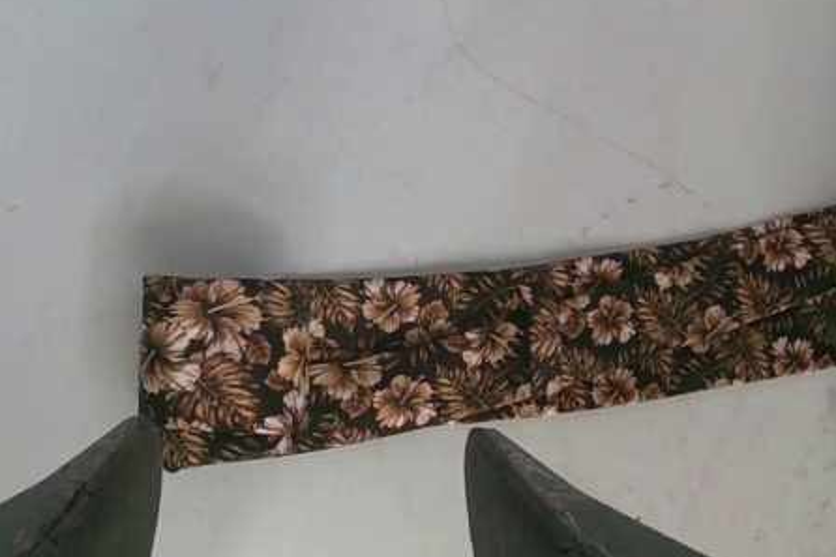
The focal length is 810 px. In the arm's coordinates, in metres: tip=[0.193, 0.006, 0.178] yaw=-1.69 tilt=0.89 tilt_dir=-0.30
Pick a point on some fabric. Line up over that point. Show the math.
Fabric: at (298, 364)
Spot straight below the gripper: (228, 397)
Gap right in the picture ≈ 0.025 m
Gap up in the picture ≈ 0.011 m
Picture right, in the arm's axes = (cos(yaw), sin(yaw)) = (cos(-1.69), sin(-1.69)) = (-0.119, -0.993)
Picture up, in the arm's axes = (-sin(yaw), cos(yaw)) = (0.993, -0.119)
Move = gap right · picture right + gap up · picture up = 0.025 · (-0.119, -0.993) + 0.011 · (0.993, -0.119) = (0.008, -0.026) m
New position = tip + move = (0.193, 0.006) + (0.008, -0.026) = (0.201, -0.020) m
Distance to move = √(0.008² + (-0.026)²) = 0.027 m
Lined up before the move (within 0.02 m)? 0.027 ≥ 0.02, so no
